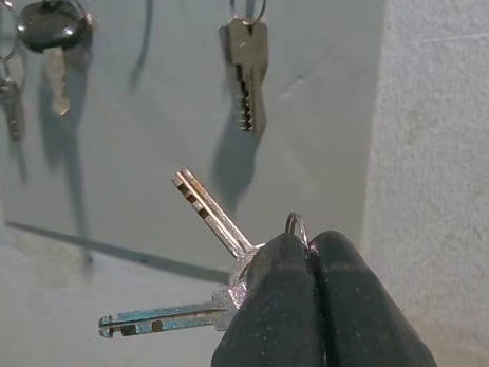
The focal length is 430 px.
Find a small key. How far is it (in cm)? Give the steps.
Position in the image: (246, 39)
Endpoints: (247, 24), (247, 130)
Size in pixels = 130 − 24 = 106 px
Real size ≈ 5.2 cm
Distance = focal length × real size / size in pixels = 430 × 5.2 / 106 = 21.1 cm
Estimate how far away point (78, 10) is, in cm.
24.2
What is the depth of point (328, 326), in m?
0.067
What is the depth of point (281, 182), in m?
0.233
